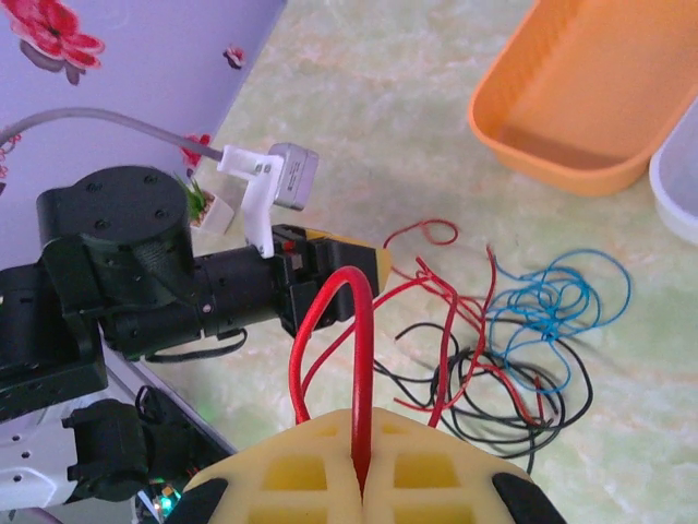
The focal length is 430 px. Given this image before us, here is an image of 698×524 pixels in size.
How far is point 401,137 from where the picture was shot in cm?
50.5

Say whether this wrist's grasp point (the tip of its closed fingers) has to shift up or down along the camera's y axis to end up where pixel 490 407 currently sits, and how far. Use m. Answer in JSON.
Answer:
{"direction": "down", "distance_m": 0.091}

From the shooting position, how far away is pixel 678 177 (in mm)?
345

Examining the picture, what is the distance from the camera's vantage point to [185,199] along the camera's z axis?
221mm

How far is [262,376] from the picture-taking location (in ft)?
1.625

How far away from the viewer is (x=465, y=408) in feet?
1.252

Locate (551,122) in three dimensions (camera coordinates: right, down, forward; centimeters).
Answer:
(19.8, -13.9, 41.9)

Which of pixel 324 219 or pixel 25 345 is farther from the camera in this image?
pixel 324 219

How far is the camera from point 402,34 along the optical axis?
1.814ft

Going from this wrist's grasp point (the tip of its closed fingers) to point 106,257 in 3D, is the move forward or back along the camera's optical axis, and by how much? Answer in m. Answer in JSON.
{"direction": "forward", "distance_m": 0.109}

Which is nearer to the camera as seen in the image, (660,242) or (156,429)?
(660,242)

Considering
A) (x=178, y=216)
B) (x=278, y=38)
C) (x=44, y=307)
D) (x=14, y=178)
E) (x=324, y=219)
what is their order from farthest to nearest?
(x=278, y=38) → (x=14, y=178) → (x=324, y=219) → (x=44, y=307) → (x=178, y=216)

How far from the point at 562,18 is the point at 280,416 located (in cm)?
51.1

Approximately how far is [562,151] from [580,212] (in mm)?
65

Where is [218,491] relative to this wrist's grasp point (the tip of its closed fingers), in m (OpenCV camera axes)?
(-0.021, -0.004, -0.032)

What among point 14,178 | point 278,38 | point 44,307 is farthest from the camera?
point 278,38

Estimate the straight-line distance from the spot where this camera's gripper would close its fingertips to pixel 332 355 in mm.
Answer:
373

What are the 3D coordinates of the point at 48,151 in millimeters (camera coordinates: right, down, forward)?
(-416, -153, 576)

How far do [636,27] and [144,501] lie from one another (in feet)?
2.460

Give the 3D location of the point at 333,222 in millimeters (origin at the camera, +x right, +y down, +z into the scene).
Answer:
(-23, -49, 515)

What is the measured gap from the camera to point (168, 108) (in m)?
0.681

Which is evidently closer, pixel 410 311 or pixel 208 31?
pixel 410 311

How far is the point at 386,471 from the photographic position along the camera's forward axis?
6.6cm

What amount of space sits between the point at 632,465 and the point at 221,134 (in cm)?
65.2

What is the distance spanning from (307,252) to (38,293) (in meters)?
0.160

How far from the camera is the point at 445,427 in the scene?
38.6cm

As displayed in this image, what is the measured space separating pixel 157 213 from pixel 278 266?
8.8cm
